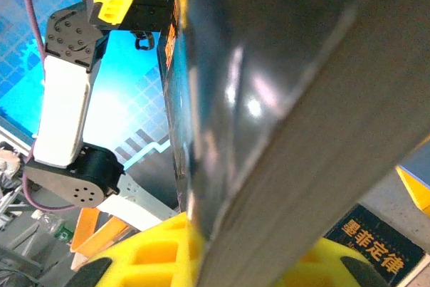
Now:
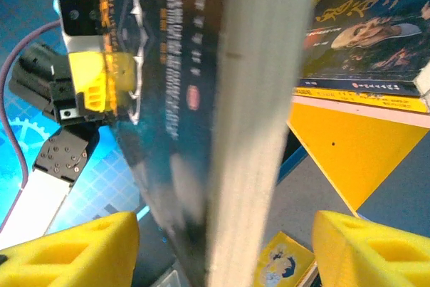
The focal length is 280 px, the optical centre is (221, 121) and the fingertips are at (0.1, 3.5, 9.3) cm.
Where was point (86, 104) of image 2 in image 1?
[100, 14]
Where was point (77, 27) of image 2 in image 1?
out of view
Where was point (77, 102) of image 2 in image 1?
[93, 10]
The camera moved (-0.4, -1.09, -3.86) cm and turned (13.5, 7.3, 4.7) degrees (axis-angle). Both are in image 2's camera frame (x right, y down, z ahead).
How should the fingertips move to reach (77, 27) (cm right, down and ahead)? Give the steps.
Same point in image 1: out of view, so can't triangulate
Depth ≈ 27.1 cm
Right of the camera ≈ -14.0 cm
Down from the camera ≈ -9.3 cm
Offset = (right, down, depth) - fingertips = (-14.0, -9.3, 27.1) - (0.1, 3.5, 9.3) = (-14.1, -12.8, 17.8) cm
Between the fingers? no
